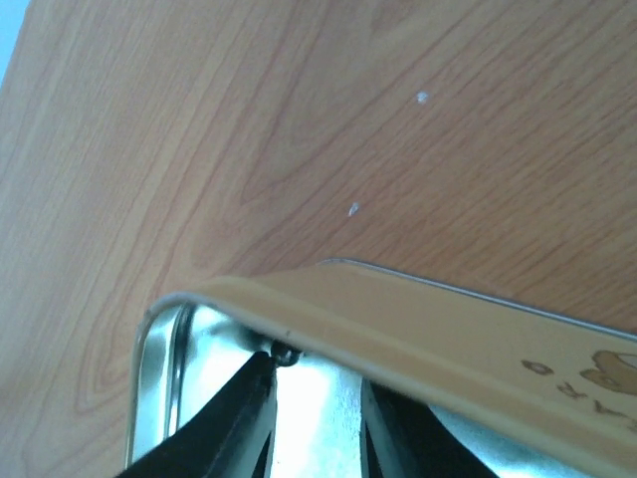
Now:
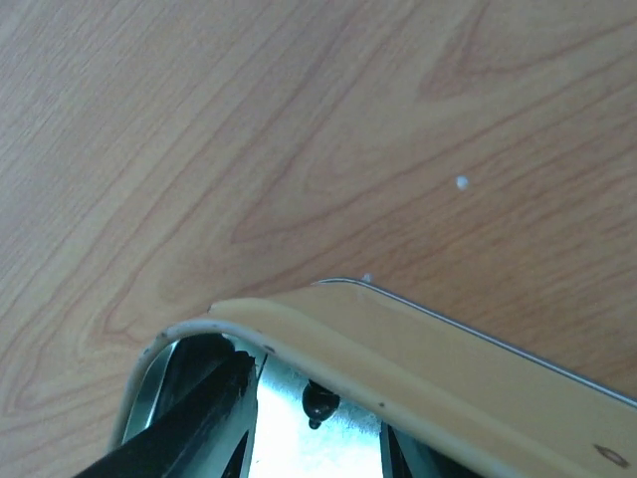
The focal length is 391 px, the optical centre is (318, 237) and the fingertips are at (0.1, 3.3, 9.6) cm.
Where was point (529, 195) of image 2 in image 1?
[484, 91]
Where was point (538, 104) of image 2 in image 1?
[478, 4]
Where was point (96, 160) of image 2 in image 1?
[131, 162]
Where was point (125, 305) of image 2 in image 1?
[168, 278]
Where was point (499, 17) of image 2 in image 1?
out of view
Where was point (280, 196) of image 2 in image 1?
[273, 152]
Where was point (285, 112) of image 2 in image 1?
[267, 77]
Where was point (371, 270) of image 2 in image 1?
[358, 198]
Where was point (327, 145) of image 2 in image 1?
[305, 96]
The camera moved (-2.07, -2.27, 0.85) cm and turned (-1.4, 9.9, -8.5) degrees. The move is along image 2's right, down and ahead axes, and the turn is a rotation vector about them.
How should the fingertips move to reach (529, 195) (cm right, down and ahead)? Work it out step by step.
Match in image 1: (484, 91)
Lens distortion: small
Without the rotation = (484, 91) rotated by (1.4, -9.9, 8.5) degrees = (429, 109)
Parallax in x = 429 − 529 = -100 px
Pixels from centre = 429 − 318 = 111 px
Depth = (focal length × move right − pixels from centre × move ahead) / parallax = (391 × (-2.07) − 111 × 0.85) / (-100) = (-809.37 − 94.35) / (-100) = -903.72 / (-100) = 9.0 cm
Right of the camera = (x − centre x) × depth / focal length = (529 − 318) × 9.0 / 391 = 4.9 cm
Down from the camera = (y − centre y) × depth / focal length = (195 − 237) × 9.0 / 391 = -1.0 cm
Offset = (right, down, depth) − fingertips = (4.9, -1.0, 9.0) − (0.1, 3.3, 9.6) = (4.8, -4.3, -0.6) cm
Between the fingers? no
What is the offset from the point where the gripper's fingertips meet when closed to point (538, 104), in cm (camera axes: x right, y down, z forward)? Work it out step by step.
Match in image 1: (478, 4)
Lens distortion: small
Without the rotation = (478, 4) rotated by (1.4, -9.9, 8.5) degrees = (437, 26)
Parallax in x = 437 − 538 = -101 px
Pixels from centre = 437 − 318 = 119 px
Depth = (focal length × move right − pixels from centre × move ahead) / parallax = (391 × (-2.07) − 119 × 0.85) / (-101) = (-809.37 − 101.15) / (-101) = -910.52 / (-101) = 9.0 cm
Right of the camera = (x − centre x) × depth / focal length = (538 − 318) × 9.0 / 391 = 5.1 cm
Down from the camera = (y − centre y) × depth / focal length = (104 − 237) × 9.0 / 391 = -3.1 cm
Offset = (right, down, depth) − fingertips = (5.1, -3.1, 9.0) − (0.1, 3.3, 9.6) = (5.0, -6.4, -0.6) cm
Between the fingers? no
